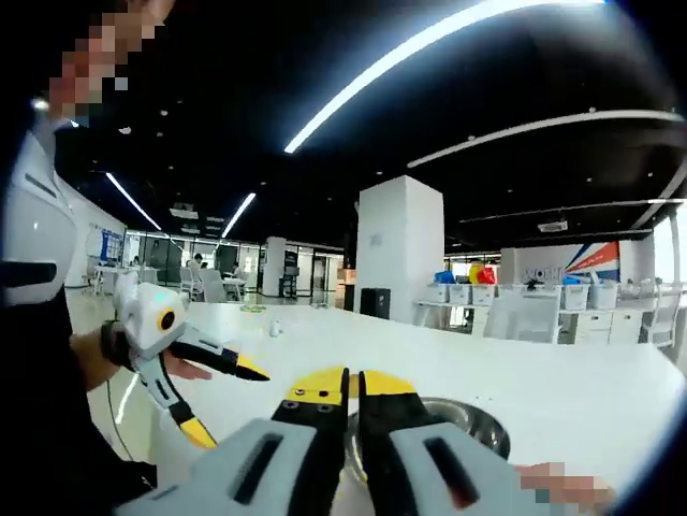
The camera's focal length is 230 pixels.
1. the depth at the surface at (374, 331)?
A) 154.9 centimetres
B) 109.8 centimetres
B)
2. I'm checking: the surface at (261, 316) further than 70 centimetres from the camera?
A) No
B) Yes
B)
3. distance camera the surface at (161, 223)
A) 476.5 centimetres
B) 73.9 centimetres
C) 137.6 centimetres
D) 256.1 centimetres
A)
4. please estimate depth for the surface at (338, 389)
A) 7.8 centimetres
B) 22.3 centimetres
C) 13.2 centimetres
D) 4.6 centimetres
A)
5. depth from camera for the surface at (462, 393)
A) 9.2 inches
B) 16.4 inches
B)
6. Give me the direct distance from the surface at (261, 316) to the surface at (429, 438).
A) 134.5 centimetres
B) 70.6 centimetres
A)
